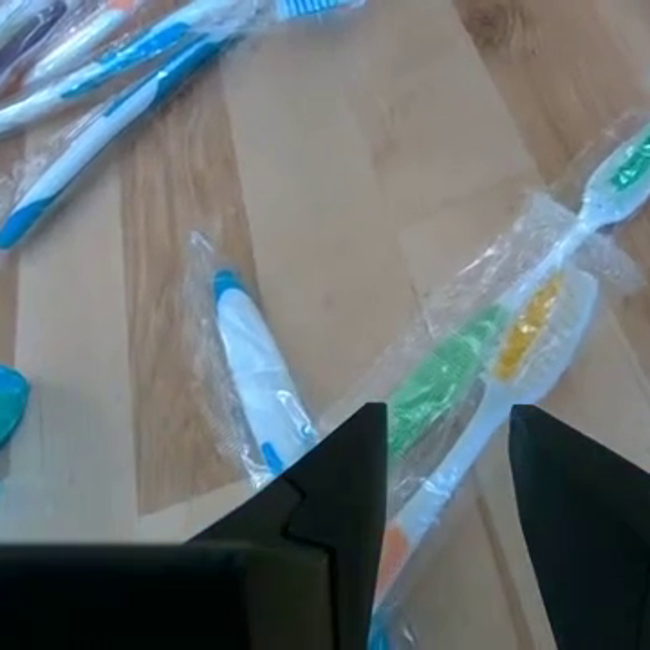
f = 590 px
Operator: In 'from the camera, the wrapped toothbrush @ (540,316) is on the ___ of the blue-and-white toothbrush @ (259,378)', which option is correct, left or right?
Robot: right
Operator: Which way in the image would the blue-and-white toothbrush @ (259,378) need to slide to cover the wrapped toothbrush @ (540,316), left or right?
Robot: right
